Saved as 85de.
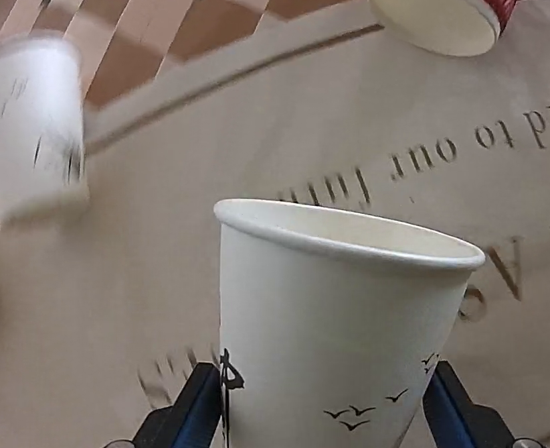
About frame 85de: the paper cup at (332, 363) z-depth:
83 mm
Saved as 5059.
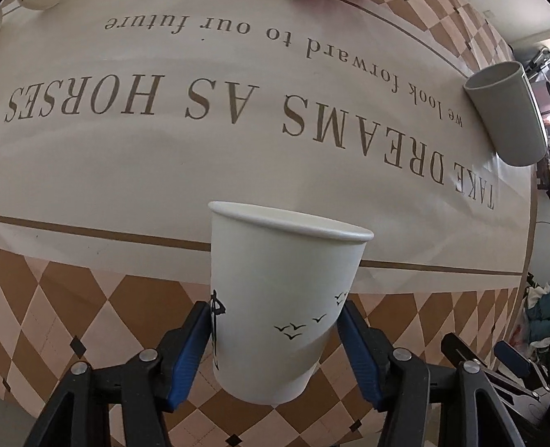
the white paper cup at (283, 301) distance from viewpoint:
82 mm
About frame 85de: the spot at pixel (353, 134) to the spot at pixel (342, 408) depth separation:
112 mm
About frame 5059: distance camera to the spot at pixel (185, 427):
144 mm
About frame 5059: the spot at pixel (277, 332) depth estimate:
85 mm
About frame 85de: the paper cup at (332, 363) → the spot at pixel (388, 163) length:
132 mm
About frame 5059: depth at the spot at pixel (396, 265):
179 mm
